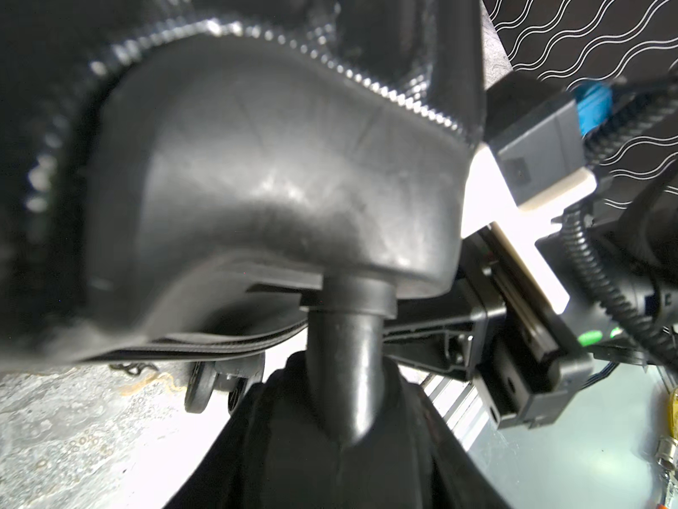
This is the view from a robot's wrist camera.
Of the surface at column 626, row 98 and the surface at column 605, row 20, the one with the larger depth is the surface at column 605, row 20.
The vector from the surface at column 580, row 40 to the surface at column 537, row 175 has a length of 620 mm.
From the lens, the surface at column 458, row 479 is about 62 mm away.
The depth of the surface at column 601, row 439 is 465 mm.
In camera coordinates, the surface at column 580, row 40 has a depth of 478 mm.
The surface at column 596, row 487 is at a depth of 441 mm.
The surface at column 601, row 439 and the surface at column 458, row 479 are 611 mm apart.
